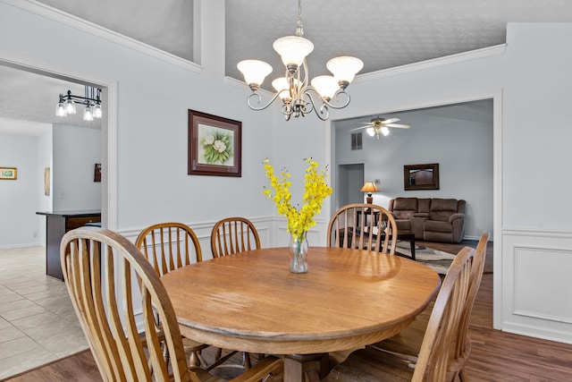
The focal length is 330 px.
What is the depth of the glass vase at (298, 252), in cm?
160.8
